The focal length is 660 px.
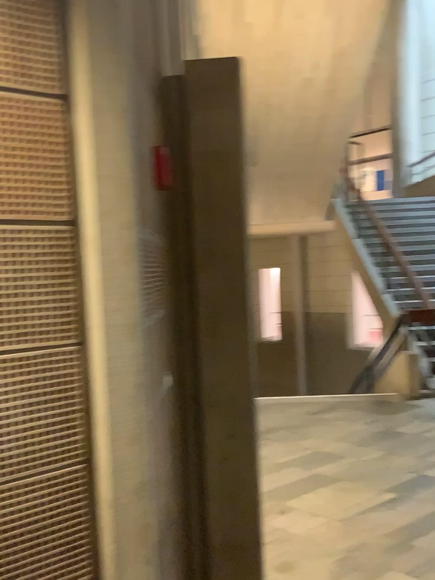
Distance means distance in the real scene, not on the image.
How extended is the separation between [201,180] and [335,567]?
1.96 metres

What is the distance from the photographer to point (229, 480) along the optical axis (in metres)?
2.58

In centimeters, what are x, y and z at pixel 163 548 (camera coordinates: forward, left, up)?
(203, 17, -80)

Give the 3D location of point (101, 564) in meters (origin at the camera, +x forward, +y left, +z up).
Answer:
(1.41, 0.25, -0.59)

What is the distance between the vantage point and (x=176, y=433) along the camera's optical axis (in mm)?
2615

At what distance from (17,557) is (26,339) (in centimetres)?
43

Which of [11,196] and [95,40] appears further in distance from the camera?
[95,40]

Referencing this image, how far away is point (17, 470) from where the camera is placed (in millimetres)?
1292

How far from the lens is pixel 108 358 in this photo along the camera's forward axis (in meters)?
1.40

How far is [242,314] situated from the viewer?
8.45 feet

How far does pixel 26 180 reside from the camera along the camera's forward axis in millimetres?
1318

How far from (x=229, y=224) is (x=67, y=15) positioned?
1.25 metres

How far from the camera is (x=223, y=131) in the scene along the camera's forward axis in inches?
99.4

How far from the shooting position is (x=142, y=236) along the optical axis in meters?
2.22

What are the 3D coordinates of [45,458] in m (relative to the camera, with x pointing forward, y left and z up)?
(1.33, 0.35, -0.34)

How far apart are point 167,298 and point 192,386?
1.17 ft

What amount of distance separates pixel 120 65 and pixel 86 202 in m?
0.34

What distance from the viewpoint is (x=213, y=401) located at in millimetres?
2567

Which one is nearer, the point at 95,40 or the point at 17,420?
the point at 17,420

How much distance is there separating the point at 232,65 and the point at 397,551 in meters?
2.45
